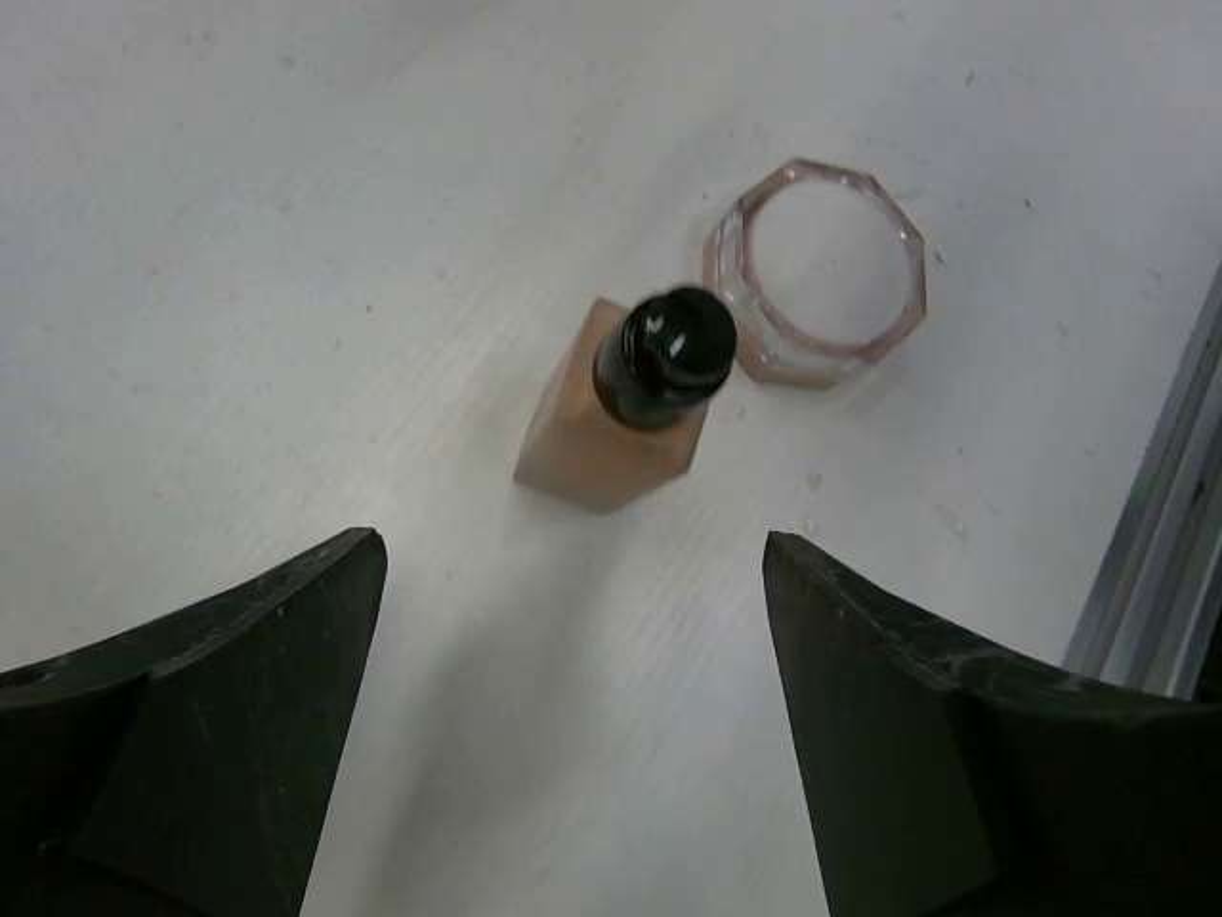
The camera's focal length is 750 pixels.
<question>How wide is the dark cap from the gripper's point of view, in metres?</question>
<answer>0.021 metres</answer>
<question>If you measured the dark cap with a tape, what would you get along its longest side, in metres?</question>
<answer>0.030 metres</answer>
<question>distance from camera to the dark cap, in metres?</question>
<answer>0.130 metres</answer>
